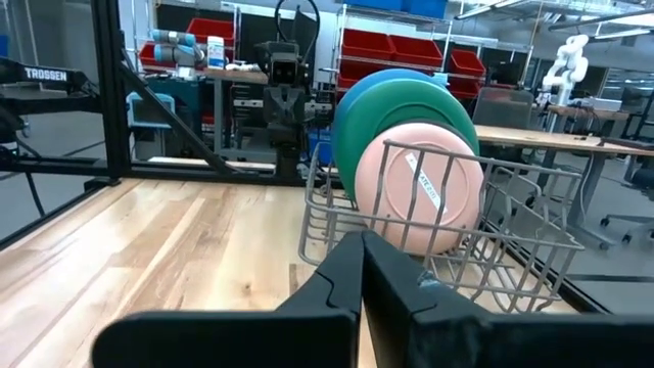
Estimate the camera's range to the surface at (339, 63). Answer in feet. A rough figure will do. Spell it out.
Eleven feet

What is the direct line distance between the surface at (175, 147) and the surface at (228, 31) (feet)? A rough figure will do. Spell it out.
Six feet

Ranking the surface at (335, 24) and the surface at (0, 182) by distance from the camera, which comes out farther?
The surface at (335, 24)

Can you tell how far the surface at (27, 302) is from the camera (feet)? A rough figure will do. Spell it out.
One foot

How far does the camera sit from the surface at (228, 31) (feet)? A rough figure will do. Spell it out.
Eleven feet

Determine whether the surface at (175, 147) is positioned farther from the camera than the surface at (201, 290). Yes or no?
Yes

